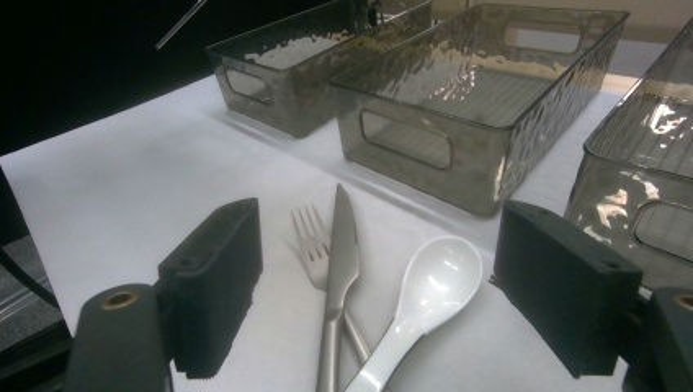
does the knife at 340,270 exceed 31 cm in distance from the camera nope
